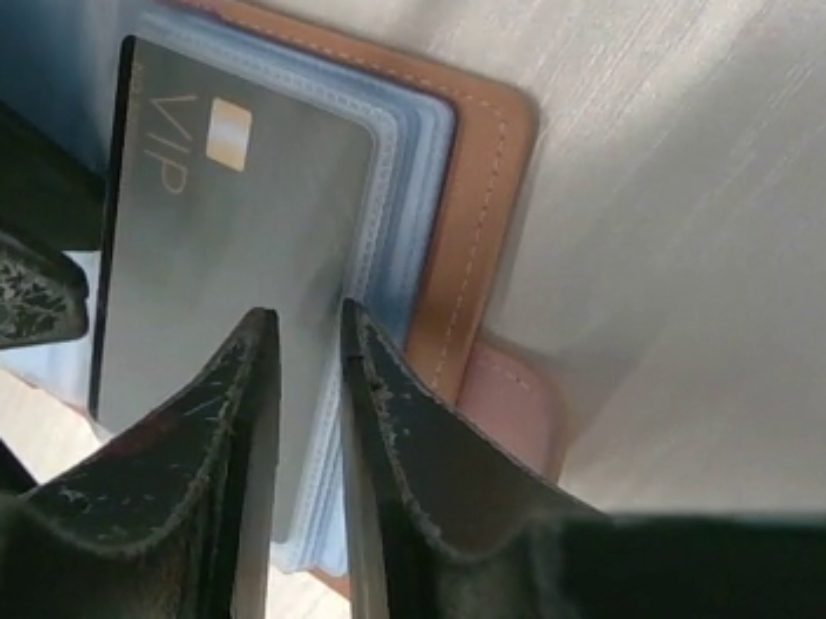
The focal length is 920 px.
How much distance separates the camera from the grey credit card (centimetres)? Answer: 15.9
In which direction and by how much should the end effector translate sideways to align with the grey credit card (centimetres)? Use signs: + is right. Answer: -1.3
